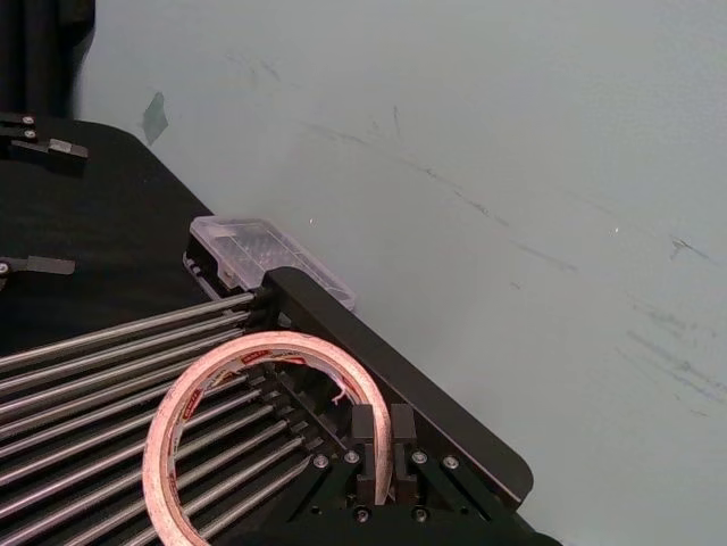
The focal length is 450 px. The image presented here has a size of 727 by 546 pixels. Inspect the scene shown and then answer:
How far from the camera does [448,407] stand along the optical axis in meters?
0.27

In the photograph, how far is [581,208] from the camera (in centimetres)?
28.8

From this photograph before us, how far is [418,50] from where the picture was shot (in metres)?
0.35

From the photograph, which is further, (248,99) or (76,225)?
(248,99)

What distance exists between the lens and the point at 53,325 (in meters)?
0.33

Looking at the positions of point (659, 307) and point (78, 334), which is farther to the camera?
point (78, 334)

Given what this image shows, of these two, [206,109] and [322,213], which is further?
[206,109]

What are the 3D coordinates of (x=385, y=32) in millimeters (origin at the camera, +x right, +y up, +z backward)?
(16, 207, -372)

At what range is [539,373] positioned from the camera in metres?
0.32

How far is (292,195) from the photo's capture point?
18.67 inches

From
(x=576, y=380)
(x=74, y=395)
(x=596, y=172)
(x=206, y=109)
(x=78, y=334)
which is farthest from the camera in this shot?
(x=206, y=109)

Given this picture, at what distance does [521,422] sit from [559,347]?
2.67 inches

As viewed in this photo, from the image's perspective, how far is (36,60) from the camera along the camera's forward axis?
0.75 metres

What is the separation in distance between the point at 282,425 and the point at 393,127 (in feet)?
0.83

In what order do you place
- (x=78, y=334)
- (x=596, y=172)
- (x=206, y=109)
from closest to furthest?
(x=596, y=172) < (x=78, y=334) < (x=206, y=109)

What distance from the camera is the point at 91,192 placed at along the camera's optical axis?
0.51 meters

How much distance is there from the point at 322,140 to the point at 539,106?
211 mm

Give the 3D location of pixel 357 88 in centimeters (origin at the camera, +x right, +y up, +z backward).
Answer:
(-0.8, 17.2, -39.9)

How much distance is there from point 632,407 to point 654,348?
0.138 feet

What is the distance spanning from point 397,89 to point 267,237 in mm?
191

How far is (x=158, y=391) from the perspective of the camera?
0.29 meters

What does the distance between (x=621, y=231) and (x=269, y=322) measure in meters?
0.24

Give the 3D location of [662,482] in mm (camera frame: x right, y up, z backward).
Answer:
(184, -126, -276)
